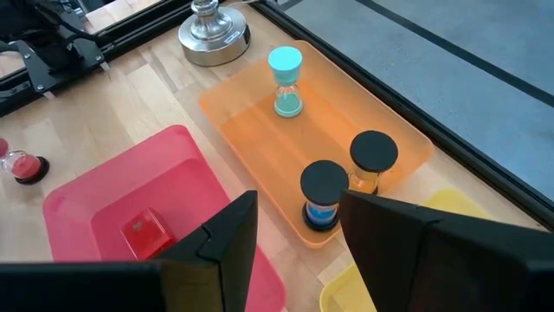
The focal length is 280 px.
The gap between the jaw tips and the teal timer at column 286, row 82 is about 29.0 cm.
